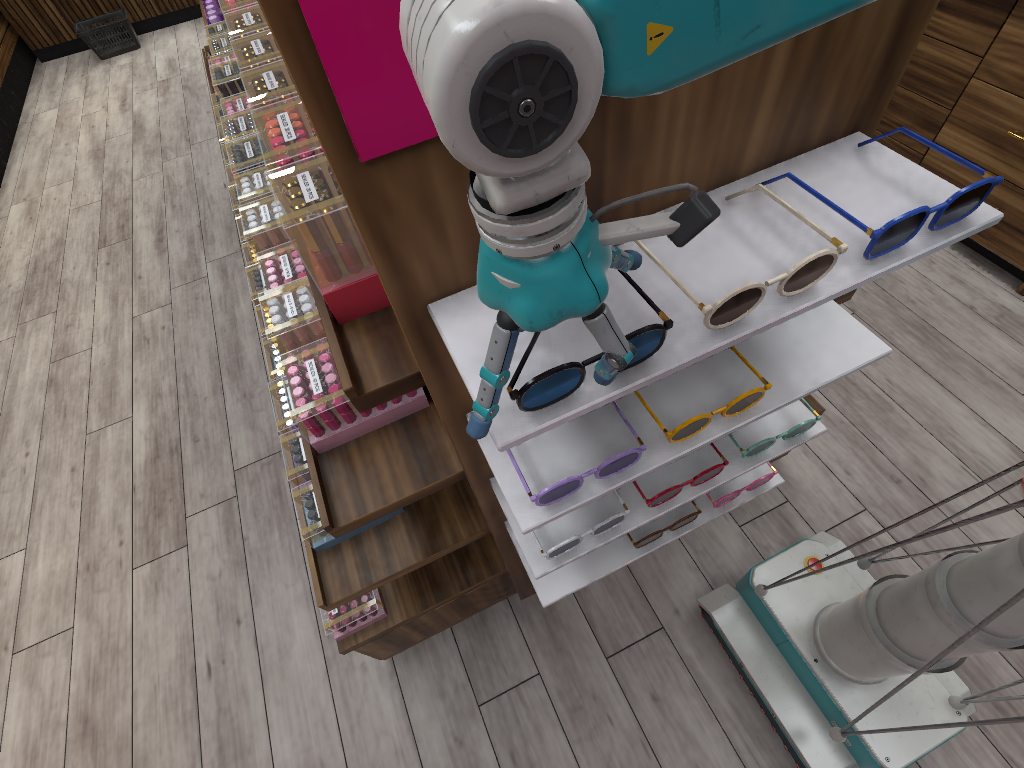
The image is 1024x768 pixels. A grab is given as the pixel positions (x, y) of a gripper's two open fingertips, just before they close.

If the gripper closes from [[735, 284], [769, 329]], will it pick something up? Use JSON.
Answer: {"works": true}

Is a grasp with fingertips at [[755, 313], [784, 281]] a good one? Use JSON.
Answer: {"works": false, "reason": "too_narrow"}

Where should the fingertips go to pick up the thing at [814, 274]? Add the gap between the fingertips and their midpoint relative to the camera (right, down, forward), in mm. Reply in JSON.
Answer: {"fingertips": [[756, 278], [784, 317]], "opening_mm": 46, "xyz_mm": [214, -72, 420]}

